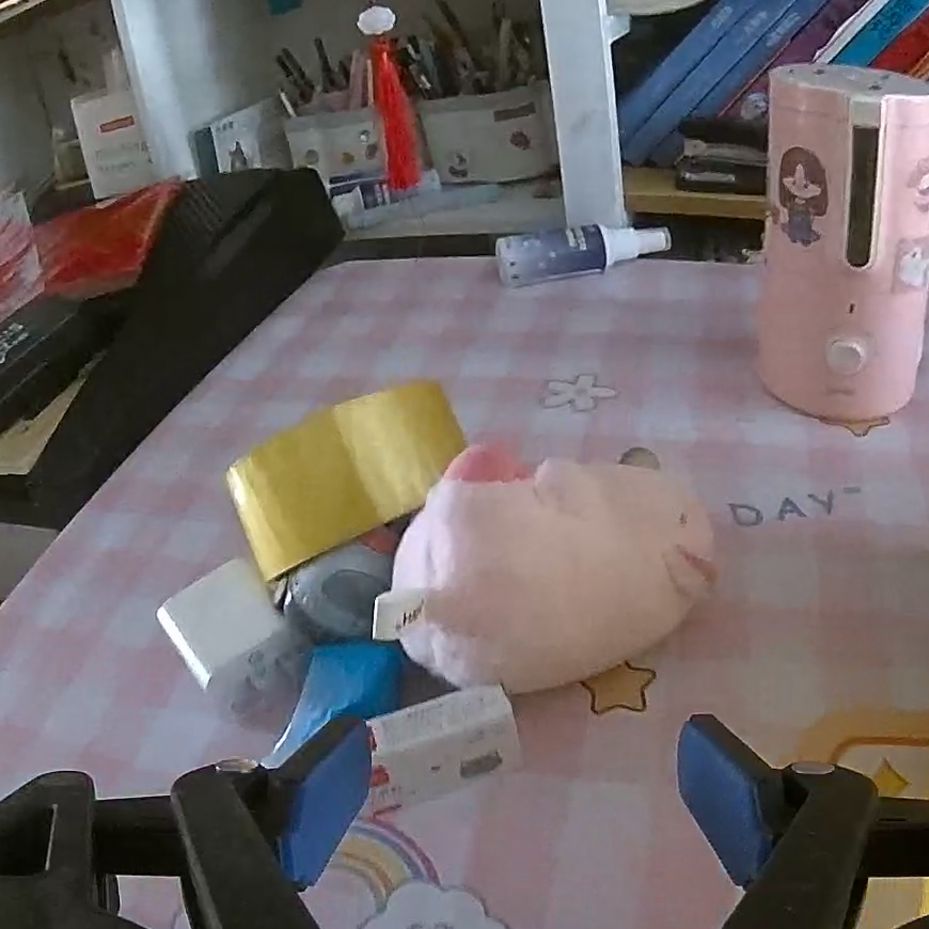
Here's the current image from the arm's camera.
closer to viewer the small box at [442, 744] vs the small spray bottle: the small box
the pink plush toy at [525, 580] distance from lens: 8.9 inches
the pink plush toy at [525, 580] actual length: 3.9 inches
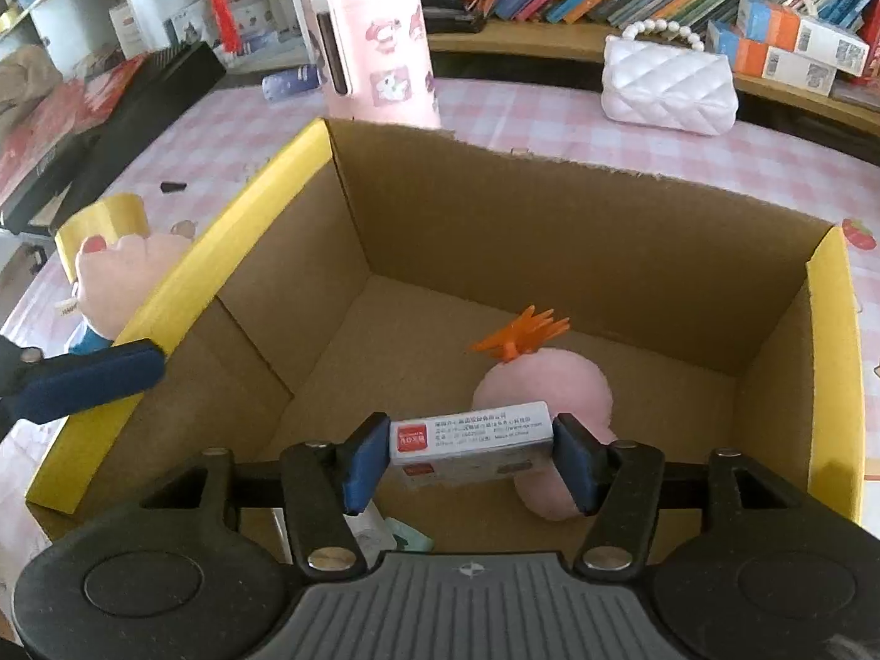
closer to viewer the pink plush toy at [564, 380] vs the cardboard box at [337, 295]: the pink plush toy
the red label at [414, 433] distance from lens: 5.1 inches
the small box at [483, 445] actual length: 1.8 inches
